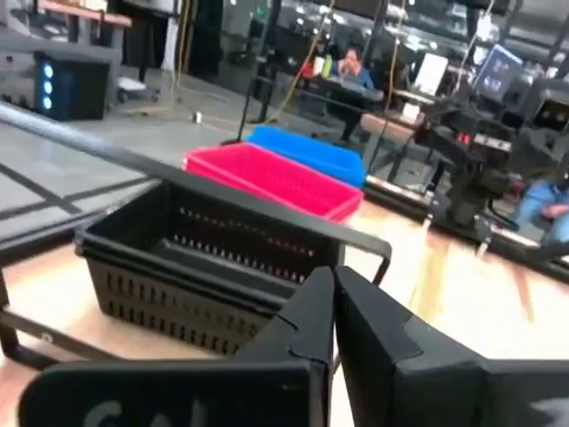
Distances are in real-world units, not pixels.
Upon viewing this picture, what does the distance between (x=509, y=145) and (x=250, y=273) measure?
44.0 cm

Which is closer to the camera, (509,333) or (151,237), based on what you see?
(151,237)

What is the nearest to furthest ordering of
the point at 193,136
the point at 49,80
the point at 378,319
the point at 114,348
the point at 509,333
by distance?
the point at 378,319, the point at 114,348, the point at 509,333, the point at 49,80, the point at 193,136

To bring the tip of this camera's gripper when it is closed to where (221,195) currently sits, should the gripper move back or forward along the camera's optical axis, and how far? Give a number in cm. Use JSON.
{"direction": "forward", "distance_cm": 5.6}

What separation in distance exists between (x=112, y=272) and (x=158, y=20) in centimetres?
452.7

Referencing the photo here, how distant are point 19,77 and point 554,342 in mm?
3747

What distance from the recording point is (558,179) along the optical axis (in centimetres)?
50.6

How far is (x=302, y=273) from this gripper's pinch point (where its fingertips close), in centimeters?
21.2

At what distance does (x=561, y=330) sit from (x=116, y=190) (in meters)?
2.27

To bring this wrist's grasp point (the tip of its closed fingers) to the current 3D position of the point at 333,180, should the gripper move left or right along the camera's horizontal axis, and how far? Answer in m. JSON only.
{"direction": "right", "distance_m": 0.042}

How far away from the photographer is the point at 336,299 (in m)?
0.09

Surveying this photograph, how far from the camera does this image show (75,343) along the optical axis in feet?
0.78

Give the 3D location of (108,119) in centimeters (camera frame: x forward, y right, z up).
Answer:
(344.7, -155.8, 83.5)

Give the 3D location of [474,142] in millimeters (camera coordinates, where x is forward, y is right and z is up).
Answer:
(562, 284, 105)

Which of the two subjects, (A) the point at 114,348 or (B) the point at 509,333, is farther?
(B) the point at 509,333

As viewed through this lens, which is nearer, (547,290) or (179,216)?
(179,216)

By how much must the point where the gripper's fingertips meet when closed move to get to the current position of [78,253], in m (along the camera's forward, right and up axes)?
(0.120, -0.135, -0.003)

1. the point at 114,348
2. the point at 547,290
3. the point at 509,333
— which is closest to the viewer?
the point at 114,348

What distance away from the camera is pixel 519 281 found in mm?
606

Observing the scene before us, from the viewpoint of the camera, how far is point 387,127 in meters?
2.00

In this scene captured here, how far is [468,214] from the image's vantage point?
2.277ft

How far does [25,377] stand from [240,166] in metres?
0.28

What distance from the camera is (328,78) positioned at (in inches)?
143.64

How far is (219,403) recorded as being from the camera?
1.44 inches

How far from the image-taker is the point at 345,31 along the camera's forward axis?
12.698 ft

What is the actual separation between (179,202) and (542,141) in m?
0.48

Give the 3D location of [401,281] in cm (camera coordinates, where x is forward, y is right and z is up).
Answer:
(50.3, 15.5, -9.0)
